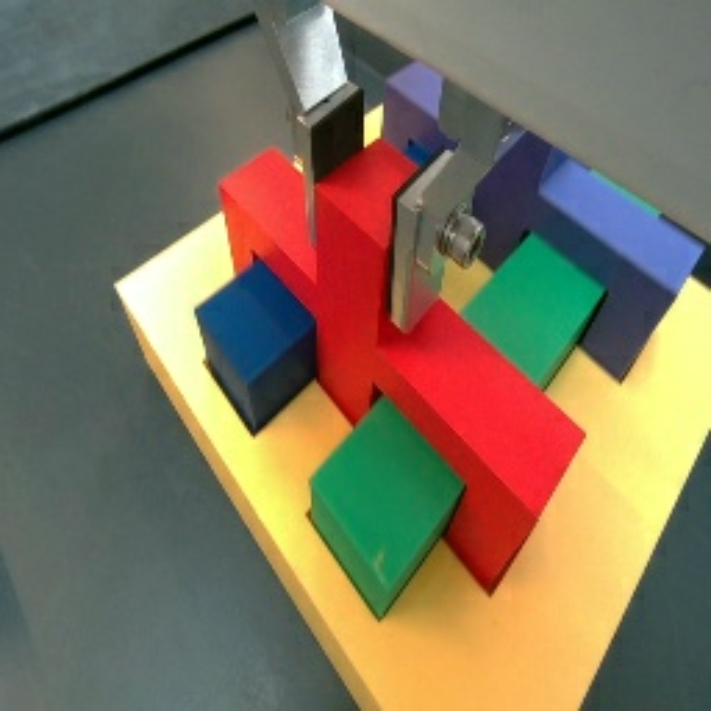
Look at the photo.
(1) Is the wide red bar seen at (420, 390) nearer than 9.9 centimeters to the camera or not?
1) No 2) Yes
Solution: 1) No
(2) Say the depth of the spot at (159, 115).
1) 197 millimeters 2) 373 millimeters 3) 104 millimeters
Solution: 2) 373 millimeters
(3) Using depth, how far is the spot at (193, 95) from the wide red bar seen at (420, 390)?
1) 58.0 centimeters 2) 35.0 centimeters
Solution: 2) 35.0 centimeters
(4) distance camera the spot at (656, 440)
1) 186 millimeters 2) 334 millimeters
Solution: 1) 186 millimeters
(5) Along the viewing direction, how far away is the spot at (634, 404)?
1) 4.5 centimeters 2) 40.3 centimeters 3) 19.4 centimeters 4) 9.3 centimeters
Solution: 3) 19.4 centimeters
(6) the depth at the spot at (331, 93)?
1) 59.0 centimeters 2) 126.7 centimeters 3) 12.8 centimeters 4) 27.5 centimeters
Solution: 3) 12.8 centimeters
